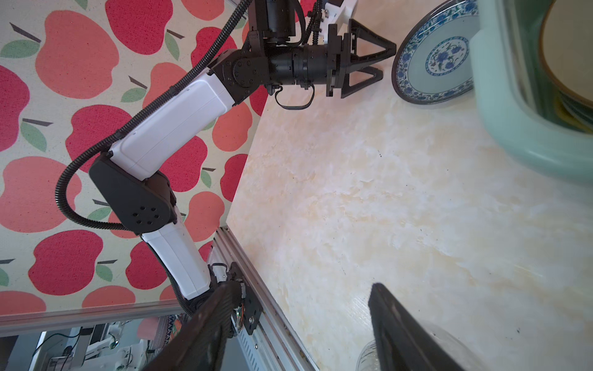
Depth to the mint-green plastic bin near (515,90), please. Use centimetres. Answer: approximately 8.7 cm
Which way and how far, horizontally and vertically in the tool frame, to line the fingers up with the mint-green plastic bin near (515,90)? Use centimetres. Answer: right by 9.3 cm, then up by 7.9 cm
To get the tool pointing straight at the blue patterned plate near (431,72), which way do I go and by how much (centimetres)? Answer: right by 20.2 cm, then up by 7.9 cm
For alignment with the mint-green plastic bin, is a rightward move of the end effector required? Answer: yes
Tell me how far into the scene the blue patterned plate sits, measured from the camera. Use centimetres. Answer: approximately 31.1 cm
